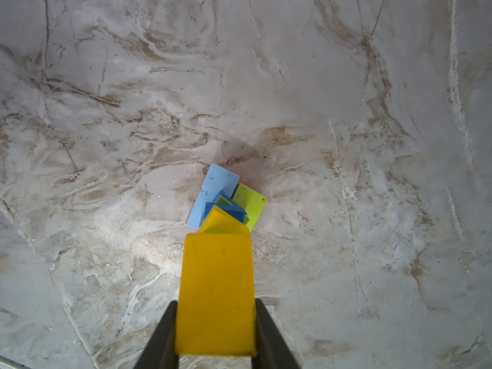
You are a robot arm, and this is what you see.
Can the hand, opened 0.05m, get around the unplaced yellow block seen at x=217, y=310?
Yes.
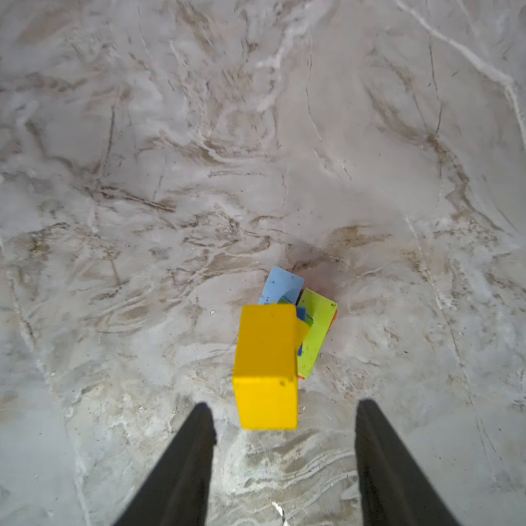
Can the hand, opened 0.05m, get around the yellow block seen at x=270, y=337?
Yes.
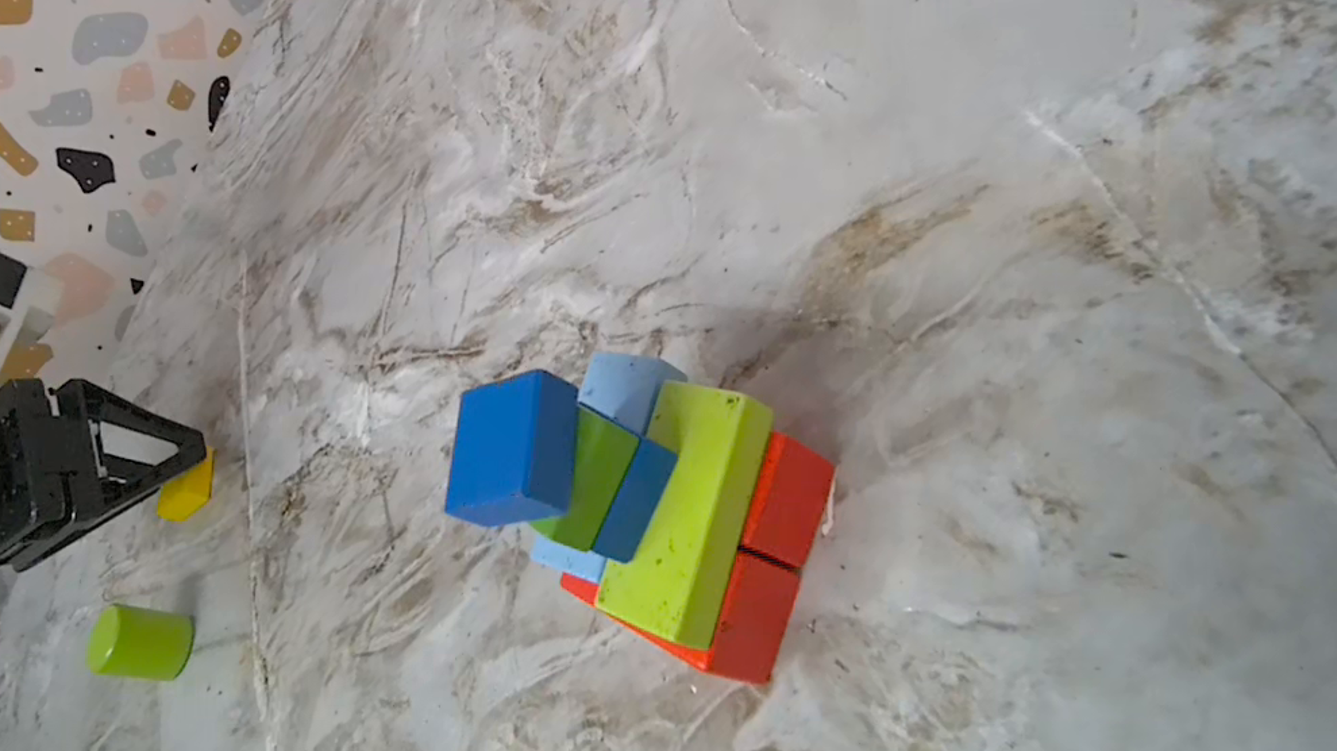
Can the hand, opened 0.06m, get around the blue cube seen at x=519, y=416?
Yes.
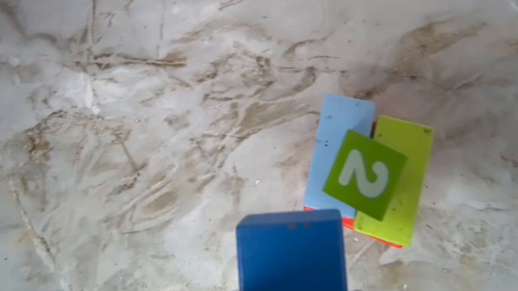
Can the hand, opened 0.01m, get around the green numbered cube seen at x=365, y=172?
No.
